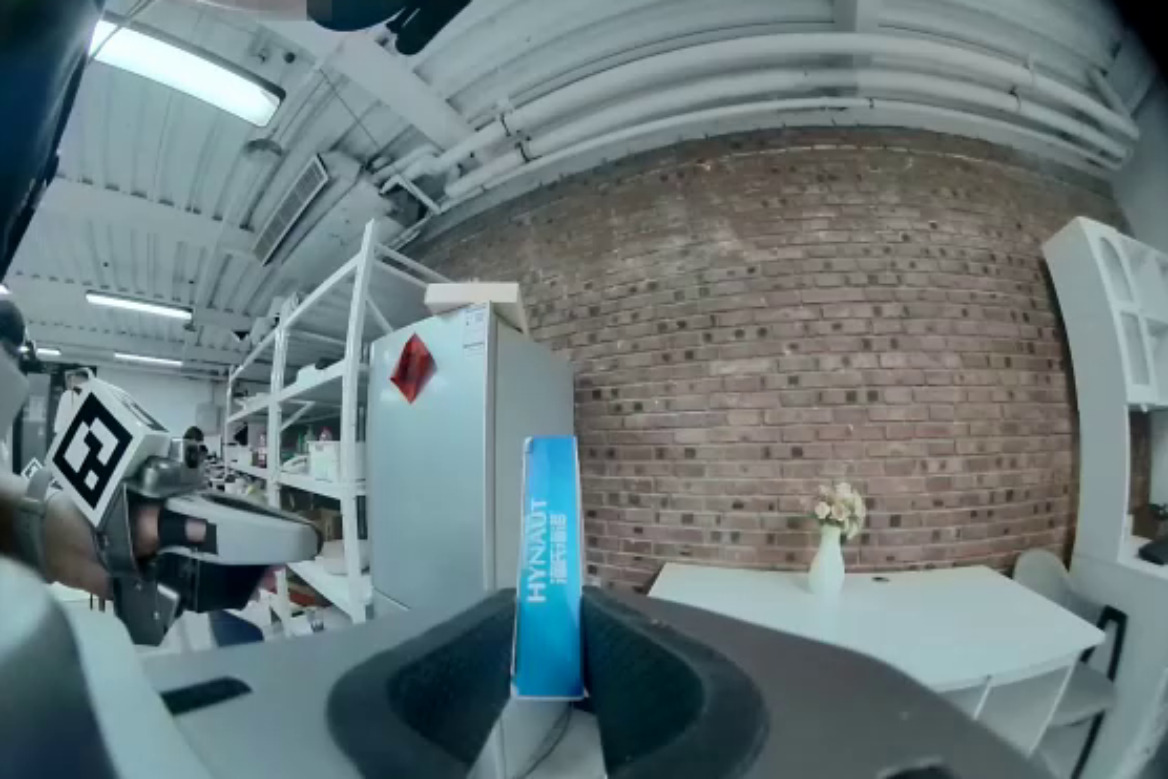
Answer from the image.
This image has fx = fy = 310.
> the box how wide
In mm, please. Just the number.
22
